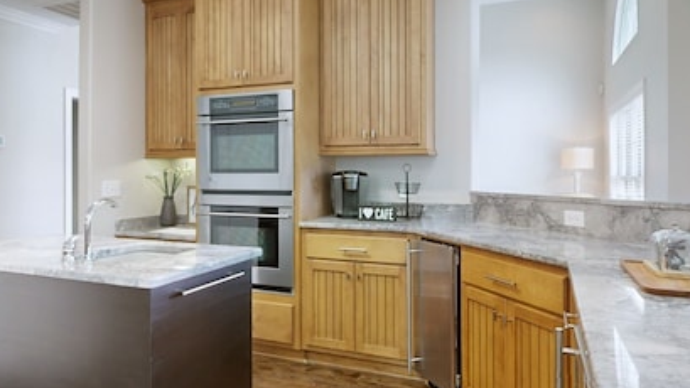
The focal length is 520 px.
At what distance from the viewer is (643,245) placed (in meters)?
2.44

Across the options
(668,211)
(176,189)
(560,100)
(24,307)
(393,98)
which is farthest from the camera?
(560,100)

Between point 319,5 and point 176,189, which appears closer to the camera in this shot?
point 319,5

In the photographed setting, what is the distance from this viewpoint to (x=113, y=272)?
1.60 m

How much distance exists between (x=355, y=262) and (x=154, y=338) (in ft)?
5.45

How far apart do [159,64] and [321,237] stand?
194 centimetres

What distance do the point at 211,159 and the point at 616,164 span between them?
4.54 meters

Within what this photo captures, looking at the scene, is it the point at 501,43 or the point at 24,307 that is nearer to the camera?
the point at 24,307

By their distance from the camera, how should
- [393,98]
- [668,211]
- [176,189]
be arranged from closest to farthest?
[668,211] < [393,98] < [176,189]

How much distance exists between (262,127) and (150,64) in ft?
4.38

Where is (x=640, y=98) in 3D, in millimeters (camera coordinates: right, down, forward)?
(2602, -852, 4754)

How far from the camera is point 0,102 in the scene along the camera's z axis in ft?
14.0

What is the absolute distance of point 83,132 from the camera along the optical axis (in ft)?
11.5

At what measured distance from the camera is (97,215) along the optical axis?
12.0 ft

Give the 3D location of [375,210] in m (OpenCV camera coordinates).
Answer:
(0.19, 0.10, 3.35)

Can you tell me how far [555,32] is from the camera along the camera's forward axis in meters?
6.38

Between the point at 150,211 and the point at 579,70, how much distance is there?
16.9 ft

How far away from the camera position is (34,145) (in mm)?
4579

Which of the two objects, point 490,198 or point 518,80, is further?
point 518,80

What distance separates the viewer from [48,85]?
15.3 ft

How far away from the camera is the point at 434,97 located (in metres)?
3.41

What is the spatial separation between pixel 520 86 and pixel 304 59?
13.5 ft

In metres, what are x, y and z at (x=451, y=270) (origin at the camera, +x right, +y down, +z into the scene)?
(0.53, 0.38, 2.68)
